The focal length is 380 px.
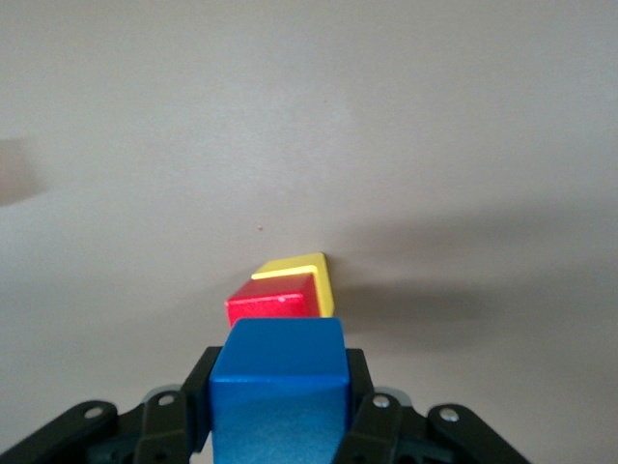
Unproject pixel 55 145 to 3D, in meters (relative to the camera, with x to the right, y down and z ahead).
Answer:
(-0.227, -0.078, 0.328)

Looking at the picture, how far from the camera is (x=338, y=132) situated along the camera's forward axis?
0.963 ft

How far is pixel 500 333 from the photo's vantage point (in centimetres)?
30.0

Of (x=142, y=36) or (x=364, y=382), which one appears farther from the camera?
(x=142, y=36)

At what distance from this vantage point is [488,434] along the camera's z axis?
0.326ft

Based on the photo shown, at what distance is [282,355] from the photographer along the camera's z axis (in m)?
0.140

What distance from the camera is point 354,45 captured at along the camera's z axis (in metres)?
0.283

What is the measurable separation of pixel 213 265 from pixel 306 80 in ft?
0.561

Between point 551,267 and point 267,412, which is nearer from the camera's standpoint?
point 267,412

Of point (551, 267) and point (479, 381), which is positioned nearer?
point (551, 267)

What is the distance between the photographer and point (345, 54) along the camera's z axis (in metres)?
0.284

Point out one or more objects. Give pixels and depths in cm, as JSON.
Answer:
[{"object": "red block", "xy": [273, 299], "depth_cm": 21.6}, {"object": "blue block", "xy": [277, 391], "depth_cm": 12.7}]

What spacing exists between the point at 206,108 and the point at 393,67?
152 millimetres

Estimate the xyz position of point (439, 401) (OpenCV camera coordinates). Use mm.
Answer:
(109, 143, 315)

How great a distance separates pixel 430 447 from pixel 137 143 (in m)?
0.312

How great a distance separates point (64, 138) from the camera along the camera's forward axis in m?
0.326

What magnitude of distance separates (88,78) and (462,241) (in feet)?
1.109

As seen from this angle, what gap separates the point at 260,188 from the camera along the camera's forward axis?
0.309 meters
